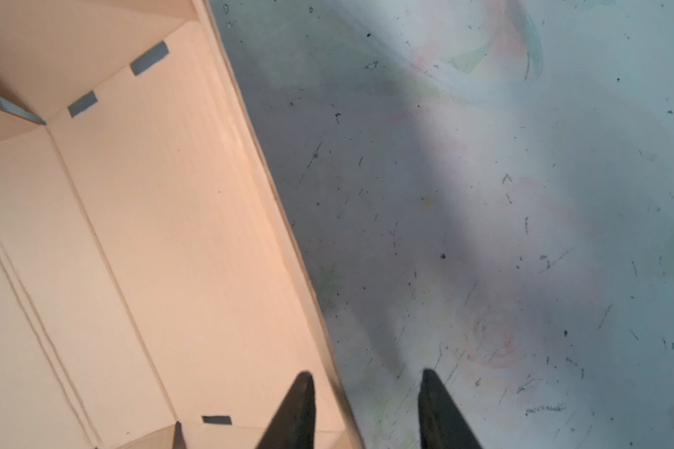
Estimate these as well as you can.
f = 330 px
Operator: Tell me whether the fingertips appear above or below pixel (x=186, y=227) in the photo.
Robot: below
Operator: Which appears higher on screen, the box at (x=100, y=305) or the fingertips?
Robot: the box at (x=100, y=305)
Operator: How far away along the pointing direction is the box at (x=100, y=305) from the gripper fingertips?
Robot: 0.07 m
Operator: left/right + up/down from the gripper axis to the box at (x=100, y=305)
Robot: left 0.14 m / down 0.04 m
